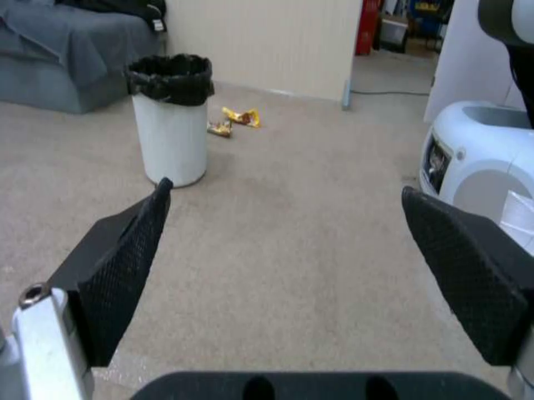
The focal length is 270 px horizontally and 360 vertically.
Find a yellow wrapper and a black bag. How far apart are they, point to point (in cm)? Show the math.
Yellow wrapper: pixel (249, 118), depth ≈ 128.9 cm
Black bag: pixel (178, 79), depth ≈ 70.2 cm
Gap in the image plane ≈ 15.3 cm
Depth gap = 128.9 − 70.2 = 58.7 cm
Total distance = √(gap in the image plane² + depth gap²) = √(15.3² + 58.7²) = 60.7 cm
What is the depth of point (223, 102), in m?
1.512
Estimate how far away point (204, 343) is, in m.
0.477
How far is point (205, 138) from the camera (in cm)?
86.0
